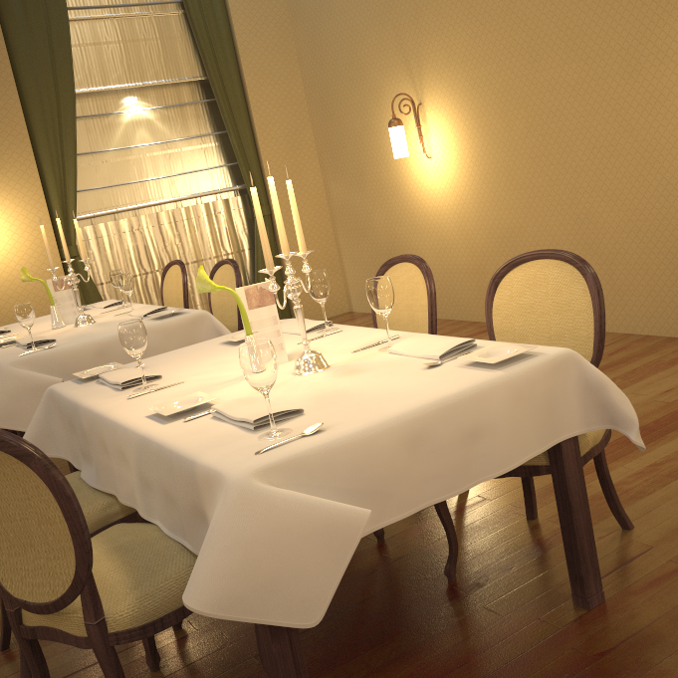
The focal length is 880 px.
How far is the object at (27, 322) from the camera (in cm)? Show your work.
Opposite edges: (22, 303), (34, 351)
Real span ≈ 24.0 cm
Span in pixels = sqrt((34 - 22)^2 + (351 - 303)^2) = 49 px
Depth = focal length * real span / span in pixels = 880 * 24.0 / 49 = 431.0 cm
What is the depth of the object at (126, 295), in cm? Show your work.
Opposite edges: (128, 273), (130, 315)
Real span ≈ 23.7 cm
Span in pixels = sqrt((130 - 128)^2 + (315 - 273)^2) = 42 px
Depth = focal length * real span / span in pixels = 880 * 23.7 / 42 = 496.6 cm
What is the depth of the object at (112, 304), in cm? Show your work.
Opposite edges: (104, 306), (123, 301)
Real span ≈ 12.6 cm
Span in pixels = sqrt((123 - 104)^2 + (306 - 301)^2) = 20 px
Depth = focal length * real span / span in pixels = 880 * 12.6 / 20 = 554.4 cm
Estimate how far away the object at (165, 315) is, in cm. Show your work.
Opposite edges: (146, 316), (188, 308)
Real span ≈ 22.2 cm
Span in pixels = sqrt((188 - 146)^2 + (316 - 308)^2) = 43 px
Depth = focal length * real span / span in pixels = 880 * 22.2 / 43 = 454.3 cm
